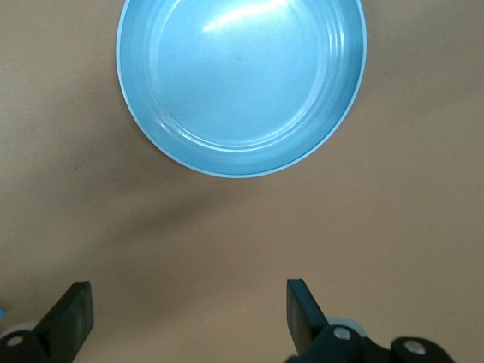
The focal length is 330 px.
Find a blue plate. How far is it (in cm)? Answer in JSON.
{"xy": [241, 50], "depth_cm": 28.0}
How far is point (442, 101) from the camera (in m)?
0.300
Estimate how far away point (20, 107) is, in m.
0.298
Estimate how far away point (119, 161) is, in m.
0.318
